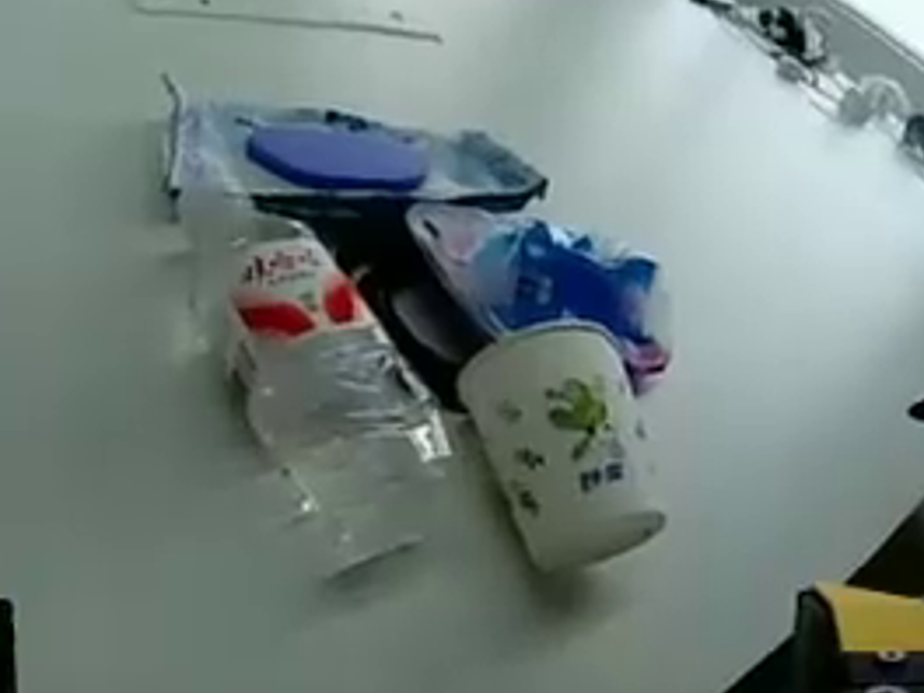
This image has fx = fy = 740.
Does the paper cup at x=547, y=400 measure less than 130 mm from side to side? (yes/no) yes
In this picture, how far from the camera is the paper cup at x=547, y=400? Looks like 270 mm.
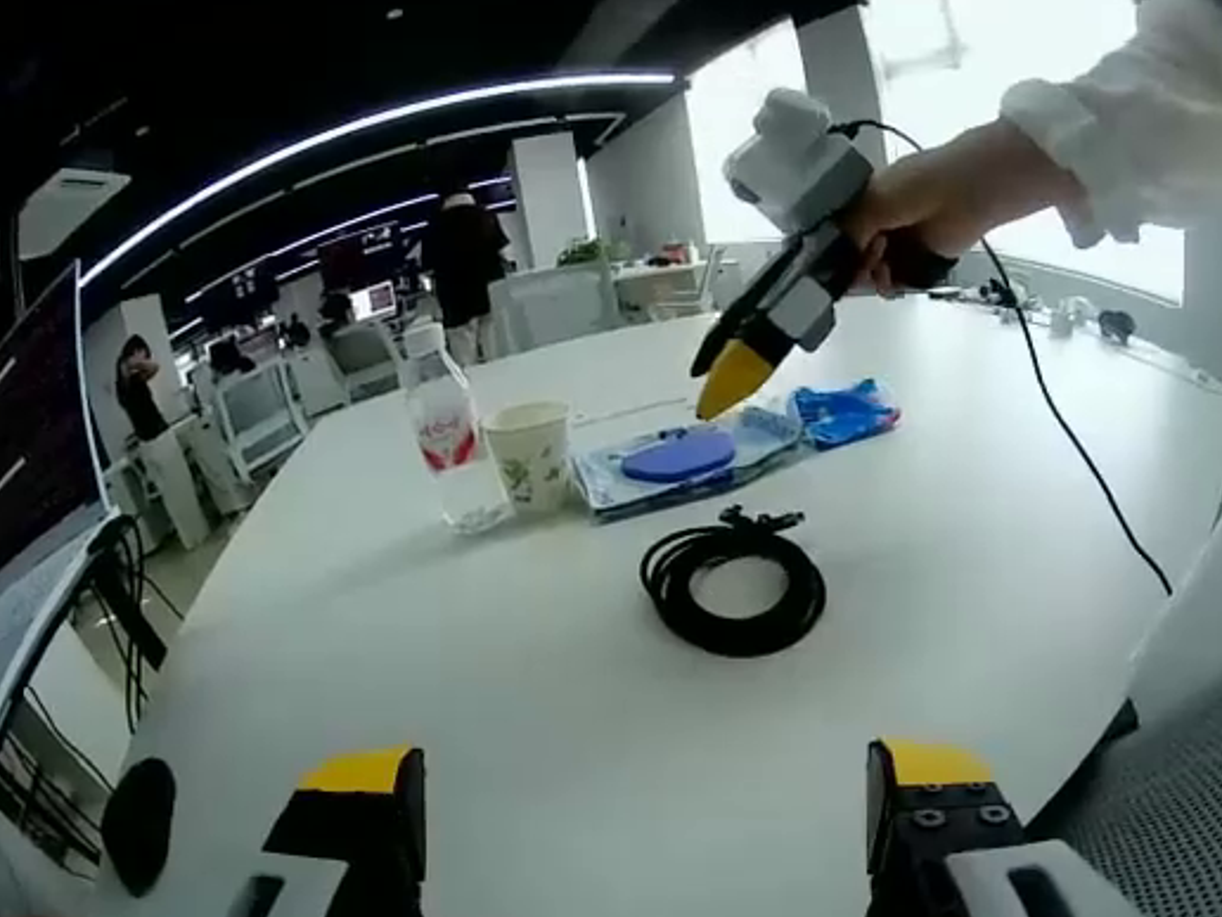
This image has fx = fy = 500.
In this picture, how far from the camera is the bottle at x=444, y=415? Looks like 354 mm.
